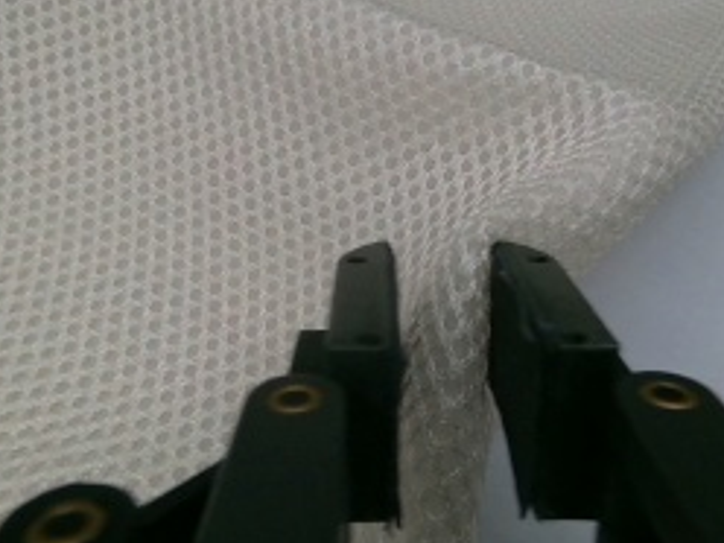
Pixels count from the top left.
- excess range of point (521, 118) relative to point (185, 427): 2.2 cm
- straight-line distance point (199, 270) to point (118, 310): 2.0 cm
- point (199, 270) distance to camera: 15.4 cm
- point (693, 42) camera depth: 20.9 cm
- spatial distance point (232, 378) to point (521, 118): 8.8 cm
- distance camera to point (564, 115): 14.3 cm
- point (118, 310) camera range: 14.7 cm
